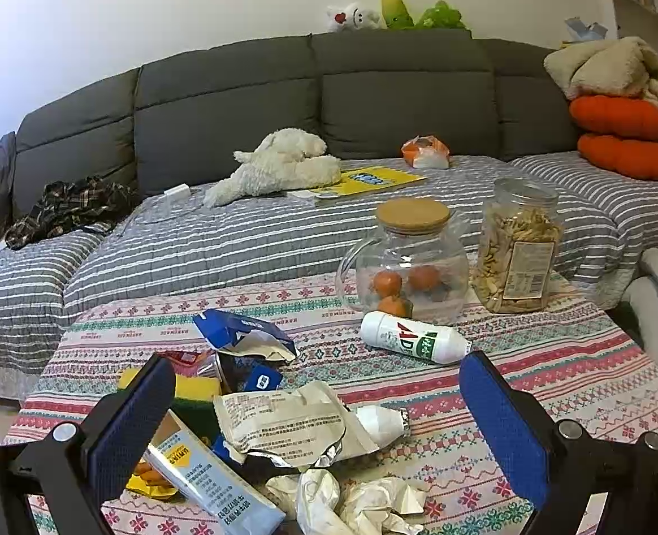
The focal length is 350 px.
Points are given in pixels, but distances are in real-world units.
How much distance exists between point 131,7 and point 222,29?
1.325 feet

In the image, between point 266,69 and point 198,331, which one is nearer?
point 198,331

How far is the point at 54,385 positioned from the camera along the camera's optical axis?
32.3 centimetres

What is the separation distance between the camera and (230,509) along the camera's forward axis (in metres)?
0.169

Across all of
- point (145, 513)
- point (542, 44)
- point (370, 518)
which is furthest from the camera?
point (542, 44)

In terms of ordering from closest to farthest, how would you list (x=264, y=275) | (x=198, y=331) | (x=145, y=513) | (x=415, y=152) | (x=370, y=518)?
1. (x=370, y=518)
2. (x=145, y=513)
3. (x=198, y=331)
4. (x=264, y=275)
5. (x=415, y=152)

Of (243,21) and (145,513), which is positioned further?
(243,21)

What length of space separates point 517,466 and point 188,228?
0.602 metres

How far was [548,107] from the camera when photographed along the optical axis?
3.035 feet

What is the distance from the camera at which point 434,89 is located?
0.932m

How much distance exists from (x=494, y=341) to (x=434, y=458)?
0.166m

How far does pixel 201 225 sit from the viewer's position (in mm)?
584

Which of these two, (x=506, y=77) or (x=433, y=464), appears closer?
(x=433, y=464)

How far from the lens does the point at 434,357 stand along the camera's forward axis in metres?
0.323

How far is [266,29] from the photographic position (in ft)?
3.213

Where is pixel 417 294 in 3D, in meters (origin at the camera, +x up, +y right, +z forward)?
(-0.030, 0.097, 0.375)

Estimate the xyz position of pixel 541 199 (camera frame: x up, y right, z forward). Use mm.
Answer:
(75, 242, 337)

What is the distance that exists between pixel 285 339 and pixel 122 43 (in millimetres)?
1262

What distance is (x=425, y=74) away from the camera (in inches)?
36.71

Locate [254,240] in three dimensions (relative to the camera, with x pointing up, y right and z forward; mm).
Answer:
(41, -114, 524)

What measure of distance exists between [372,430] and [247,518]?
111 millimetres

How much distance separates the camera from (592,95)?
775 millimetres

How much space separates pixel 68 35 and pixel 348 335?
1.516 m
